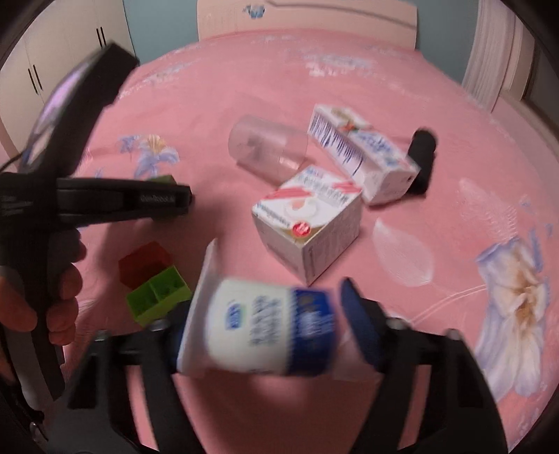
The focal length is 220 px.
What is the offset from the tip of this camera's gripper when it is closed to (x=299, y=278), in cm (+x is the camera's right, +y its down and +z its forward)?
(1.3, -0.5, 0.4)

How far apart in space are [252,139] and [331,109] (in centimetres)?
9.7

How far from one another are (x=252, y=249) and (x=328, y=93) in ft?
0.99

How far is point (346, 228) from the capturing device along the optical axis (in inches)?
5.01

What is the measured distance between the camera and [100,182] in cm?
6.9

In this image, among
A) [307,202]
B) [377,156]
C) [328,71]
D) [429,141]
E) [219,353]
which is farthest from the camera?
[328,71]

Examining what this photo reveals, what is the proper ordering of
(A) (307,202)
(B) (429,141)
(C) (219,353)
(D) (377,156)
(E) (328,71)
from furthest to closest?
(E) (328,71) → (B) (429,141) → (D) (377,156) → (A) (307,202) → (C) (219,353)

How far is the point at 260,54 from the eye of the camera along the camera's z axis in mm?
526

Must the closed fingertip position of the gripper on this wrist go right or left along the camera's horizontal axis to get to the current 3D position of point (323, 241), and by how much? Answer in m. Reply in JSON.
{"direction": "right", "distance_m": 0.024}

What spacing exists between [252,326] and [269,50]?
33.15 inches

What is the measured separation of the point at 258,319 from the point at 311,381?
2.39 inches

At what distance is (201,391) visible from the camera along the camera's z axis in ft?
0.31

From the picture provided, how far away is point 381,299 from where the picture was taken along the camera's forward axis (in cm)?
12.3

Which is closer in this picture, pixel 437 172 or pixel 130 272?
pixel 130 272

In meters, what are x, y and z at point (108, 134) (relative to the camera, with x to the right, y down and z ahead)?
(-0.308, -0.171, 0.269)

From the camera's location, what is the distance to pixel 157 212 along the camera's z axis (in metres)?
0.11

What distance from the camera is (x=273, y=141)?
0.16 metres

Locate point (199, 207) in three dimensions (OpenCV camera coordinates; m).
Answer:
(-0.066, -0.018, 0.173)

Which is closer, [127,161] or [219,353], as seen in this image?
[219,353]

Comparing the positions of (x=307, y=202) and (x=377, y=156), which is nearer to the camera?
(x=307, y=202)

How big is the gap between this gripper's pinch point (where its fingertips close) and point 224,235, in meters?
0.06

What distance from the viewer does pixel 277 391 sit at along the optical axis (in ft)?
0.32

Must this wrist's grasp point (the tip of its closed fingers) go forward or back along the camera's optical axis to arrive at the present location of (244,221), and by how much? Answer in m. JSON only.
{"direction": "forward", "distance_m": 0.035}

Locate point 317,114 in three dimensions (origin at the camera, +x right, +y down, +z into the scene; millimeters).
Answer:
(41, -119, 197)

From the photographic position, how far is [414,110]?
0.922 ft

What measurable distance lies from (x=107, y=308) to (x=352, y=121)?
280 mm
